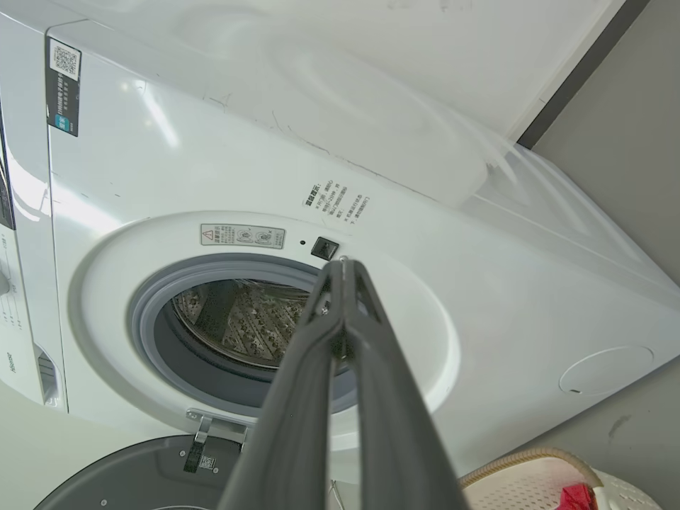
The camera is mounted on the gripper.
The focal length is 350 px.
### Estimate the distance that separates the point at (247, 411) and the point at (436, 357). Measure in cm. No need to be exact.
About 32 centimetres

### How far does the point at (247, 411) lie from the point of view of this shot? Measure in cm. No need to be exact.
About 56 centimetres

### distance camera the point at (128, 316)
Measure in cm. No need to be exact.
About 42 centimetres

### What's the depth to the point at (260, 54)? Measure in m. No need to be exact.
About 0.38 metres

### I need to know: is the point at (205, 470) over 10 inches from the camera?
Yes

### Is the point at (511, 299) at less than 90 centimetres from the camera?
Yes

